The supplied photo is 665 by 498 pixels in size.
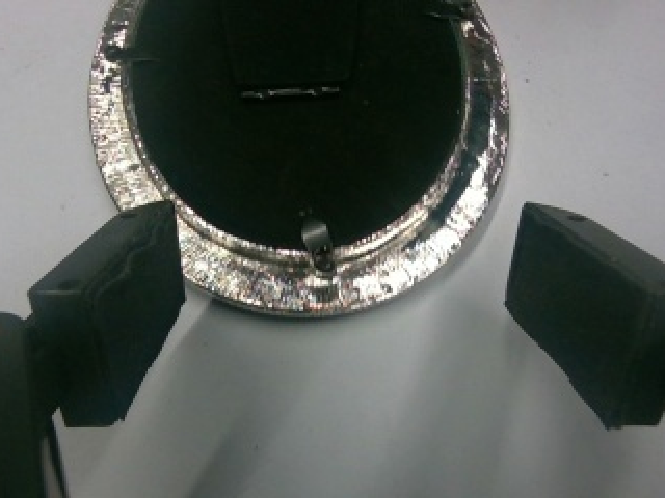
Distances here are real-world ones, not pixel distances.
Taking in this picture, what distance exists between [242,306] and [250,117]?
0.05 meters

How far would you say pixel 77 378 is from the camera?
71 millimetres

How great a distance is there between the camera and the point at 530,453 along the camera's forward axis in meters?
0.10

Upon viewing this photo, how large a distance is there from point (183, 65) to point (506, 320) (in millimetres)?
115

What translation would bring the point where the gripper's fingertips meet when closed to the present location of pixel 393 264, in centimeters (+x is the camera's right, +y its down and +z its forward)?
(1.4, 0.8, 0.3)

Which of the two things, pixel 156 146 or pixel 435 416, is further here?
pixel 156 146

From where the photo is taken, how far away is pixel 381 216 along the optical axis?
0.11m

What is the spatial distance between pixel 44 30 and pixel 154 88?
0.07 m

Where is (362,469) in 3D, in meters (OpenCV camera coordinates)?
(0.006, 0.046, 0.093)

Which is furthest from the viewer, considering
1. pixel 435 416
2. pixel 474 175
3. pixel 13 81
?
pixel 13 81

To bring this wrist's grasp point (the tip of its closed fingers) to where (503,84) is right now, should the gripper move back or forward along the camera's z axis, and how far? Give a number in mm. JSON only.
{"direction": "forward", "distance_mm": 27}

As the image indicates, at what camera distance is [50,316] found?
0.07 m

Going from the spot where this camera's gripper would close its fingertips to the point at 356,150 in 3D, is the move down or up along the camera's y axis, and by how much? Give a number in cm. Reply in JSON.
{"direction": "up", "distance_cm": 2.2}

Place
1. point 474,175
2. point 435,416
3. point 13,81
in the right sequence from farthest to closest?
point 13,81 → point 474,175 → point 435,416

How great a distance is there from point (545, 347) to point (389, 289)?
0.04 metres

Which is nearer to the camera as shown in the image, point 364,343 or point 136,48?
point 364,343

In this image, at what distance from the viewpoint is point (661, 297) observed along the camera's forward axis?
67mm

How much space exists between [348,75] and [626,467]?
116mm

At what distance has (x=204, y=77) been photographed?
0.430 ft

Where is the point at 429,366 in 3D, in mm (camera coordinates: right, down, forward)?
(22, 27, 104)

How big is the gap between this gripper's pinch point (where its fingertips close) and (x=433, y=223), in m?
0.03

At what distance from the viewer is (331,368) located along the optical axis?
0.10 metres

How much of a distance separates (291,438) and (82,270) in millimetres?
55

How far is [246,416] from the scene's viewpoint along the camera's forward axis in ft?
0.32

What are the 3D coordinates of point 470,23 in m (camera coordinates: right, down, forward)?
(0.042, -0.069, 0.140)

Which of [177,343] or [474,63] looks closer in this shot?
[177,343]

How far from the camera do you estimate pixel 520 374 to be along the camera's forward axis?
10.3cm
